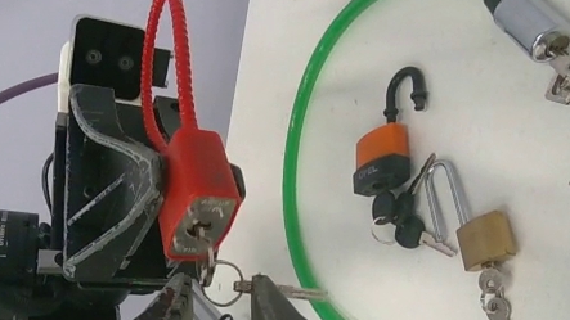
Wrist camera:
In this image, the depth of the silver cylinder @ [529, 19] is roughly 25.1 centimeters.
The silver cylinder @ [529, 19] and the thin silver key @ [498, 309] sit about 15.2 centimeters from each other.
In reality, the brass padlock @ [487, 240] is 2.9 centimeters wide.
The brass padlock @ [487, 240] is at a depth of 27.4 centimeters.
Seen from the camera, the thin silver key @ [498, 309] lies at a depth of 27.5 centimeters.
